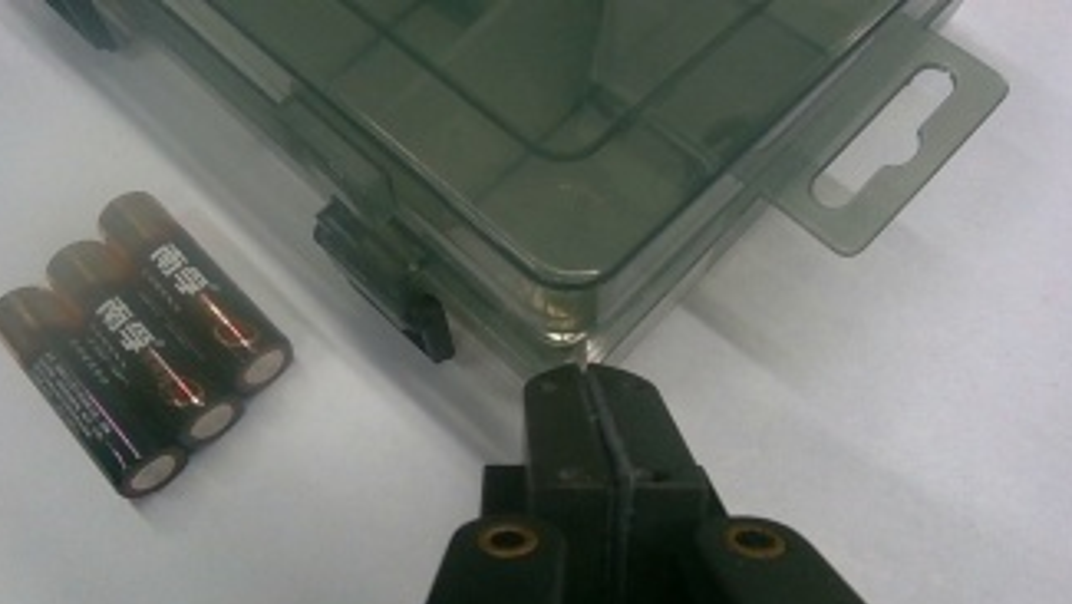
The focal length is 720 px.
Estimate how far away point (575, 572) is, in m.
0.079
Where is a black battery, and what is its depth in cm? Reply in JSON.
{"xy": [179, 387], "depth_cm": 13.5}
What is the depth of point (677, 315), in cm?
14.6
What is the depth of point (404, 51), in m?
0.166
